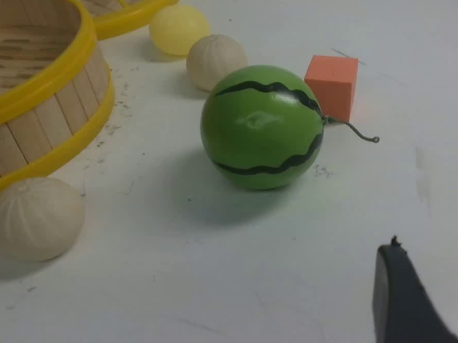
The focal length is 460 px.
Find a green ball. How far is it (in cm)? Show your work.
Position in the image: (261, 114)
Endpoints: (224, 78), (299, 175)
Size in the image = √((299 - 224)² + (175 - 78)²) = 123 px
True size ≈ 7.1 cm
Depth = focal length × true size / size in the image = 460 × 7.1 / 123 = 26.6 cm
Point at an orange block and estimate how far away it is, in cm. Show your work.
Position in the image: (330, 79)
Endpoints: (325, 114), (333, 56)
Size in the image = √((333 - 325)² + (114 - 56)²) = 59 px
True size ≈ 4.2 cm
Depth = focal length × true size / size in the image = 460 × 4.2 / 59 = 32.7 cm
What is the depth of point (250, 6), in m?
0.488
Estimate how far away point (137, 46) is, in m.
0.446
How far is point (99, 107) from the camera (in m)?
0.350
